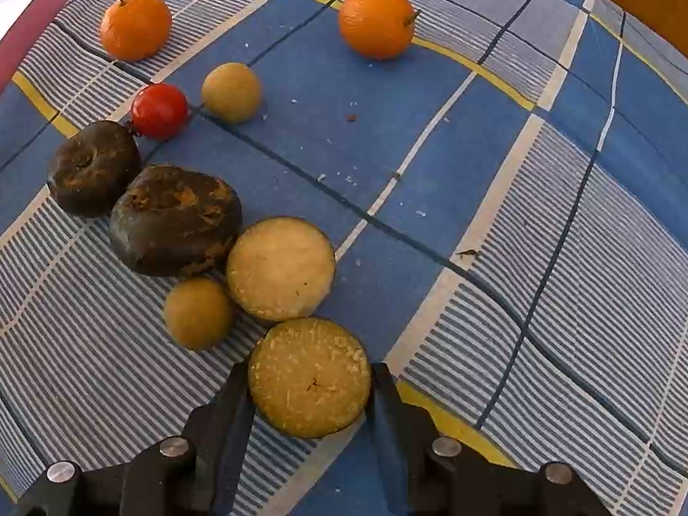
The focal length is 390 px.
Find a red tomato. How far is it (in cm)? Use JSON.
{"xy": [159, 110], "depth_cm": 14.5}
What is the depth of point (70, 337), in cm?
13.3
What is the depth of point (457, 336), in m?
0.13
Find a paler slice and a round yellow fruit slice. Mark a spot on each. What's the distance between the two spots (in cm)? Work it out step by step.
Paler slice: at (280, 267), depth ~ 11.7 cm
Round yellow fruit slice: at (311, 376), depth ~ 10.2 cm
Gap across the image ~ 3.1 cm
Depth gap = 11.7 - 10.2 = 1.5 cm
Distance = sqrt(gap across the image**2 + depth gap**2) = sqrt(3.1**2 + 1.5**2) = 3.4 cm
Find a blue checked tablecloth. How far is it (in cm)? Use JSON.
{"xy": [568, 209], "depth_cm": 14.5}
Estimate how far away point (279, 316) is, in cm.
11.5
